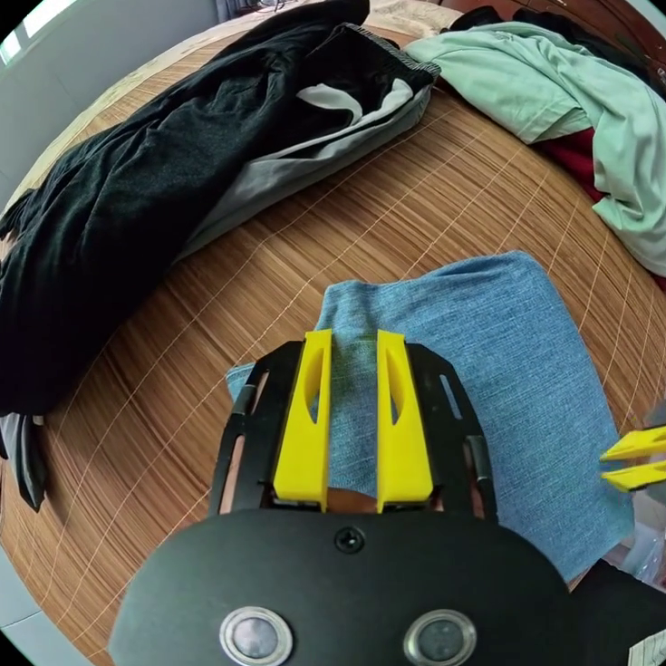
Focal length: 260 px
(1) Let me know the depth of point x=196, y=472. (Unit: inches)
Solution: 8.9 in
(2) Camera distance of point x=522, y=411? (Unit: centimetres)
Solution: 17.3 cm
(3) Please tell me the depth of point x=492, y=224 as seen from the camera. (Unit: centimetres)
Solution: 28.2 cm
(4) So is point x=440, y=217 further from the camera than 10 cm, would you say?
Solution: Yes
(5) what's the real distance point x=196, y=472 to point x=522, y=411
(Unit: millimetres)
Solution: 322 mm
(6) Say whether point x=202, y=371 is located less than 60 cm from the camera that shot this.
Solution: Yes
